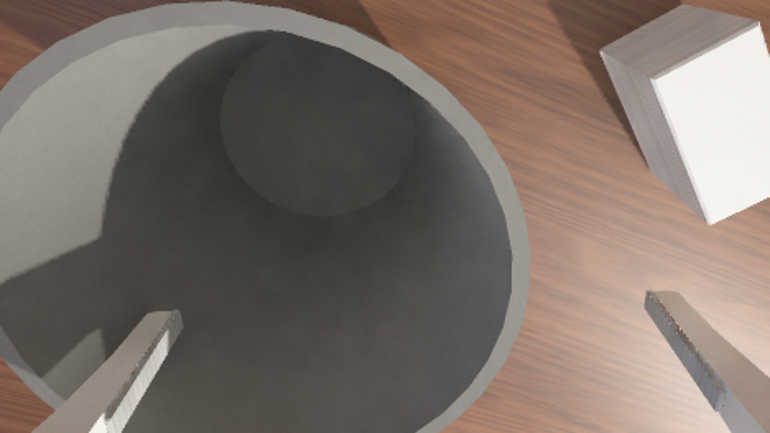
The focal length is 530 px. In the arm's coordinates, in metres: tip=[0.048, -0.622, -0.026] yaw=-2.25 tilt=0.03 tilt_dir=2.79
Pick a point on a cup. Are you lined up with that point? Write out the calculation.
Cup: pixel (257, 237)
Spot straight below the gripper: (412, 238)
Offset right in the image ≈ -0.044 m
Offset up in the image ≈ -0.005 m
Image right, in the arm's axes = (cos(yaw), sin(yaw)) = (cos(-2.25), sin(-2.25)) = (-0.628, -0.778)
Image up, in the arm's axes = (-sin(yaw), cos(yaw)) = (0.778, -0.628)
Move = offset right * image right + offset up * image up = -0.044 * (-0.628, -0.778) + (-0.005) * (0.778, -0.628) = (0.024, 0.037) m
Goal = tip + move = (0.048, -0.622) + (0.024, 0.037) = (0.072, -0.585) m
Distance to move = sqrt(0.024^2 + 0.037^2) = 0.044 m
Lined up (within 0.02 m)? 0.044 >= 0.02, so no
